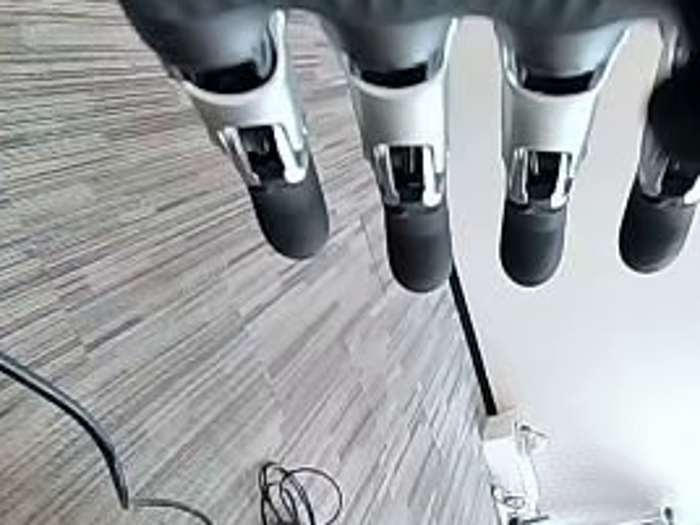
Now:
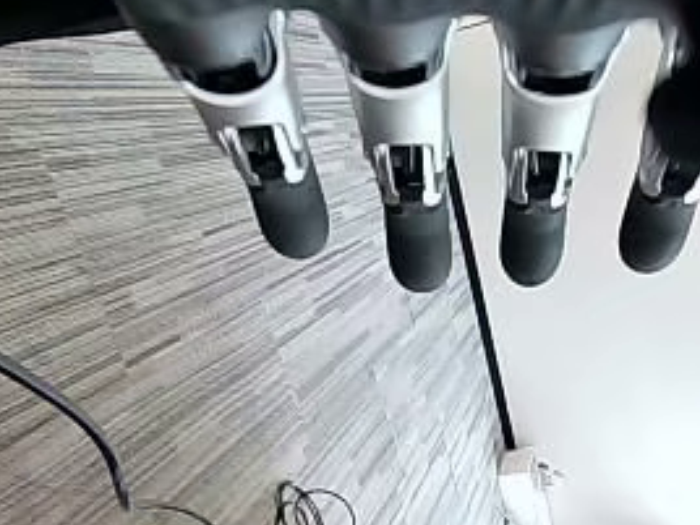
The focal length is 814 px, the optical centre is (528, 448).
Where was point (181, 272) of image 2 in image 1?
[136, 251]
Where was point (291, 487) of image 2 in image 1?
[274, 467]
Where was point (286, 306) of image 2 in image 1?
[250, 281]
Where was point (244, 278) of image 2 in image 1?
[203, 254]
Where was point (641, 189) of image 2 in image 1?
on the gripper
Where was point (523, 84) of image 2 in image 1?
on the gripper
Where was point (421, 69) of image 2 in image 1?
on the gripper
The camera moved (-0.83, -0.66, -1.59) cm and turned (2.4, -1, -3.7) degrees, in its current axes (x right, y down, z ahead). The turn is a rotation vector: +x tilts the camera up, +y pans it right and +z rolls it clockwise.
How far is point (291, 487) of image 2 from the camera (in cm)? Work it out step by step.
Match in image 1: (274, 467)
Lens distortion: small
Without the rotation = (274, 467) rotated by (-2.4, 1, 3.7) degrees = (287, 485)
Shift in x = 287 − 291 = -4 px, too small to triangulate
Estimated depth ≈ 134.0 cm
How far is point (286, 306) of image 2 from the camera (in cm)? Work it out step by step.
Match in image 1: (250, 281)
Lens distortion: small
Without the rotation = (250, 281) rotated by (-2.4, 1, 3.7) degrees = (278, 300)
Shift in x = 278 − 286 = -8 px, too small to triangulate
Estimated depth ≈ 138.0 cm
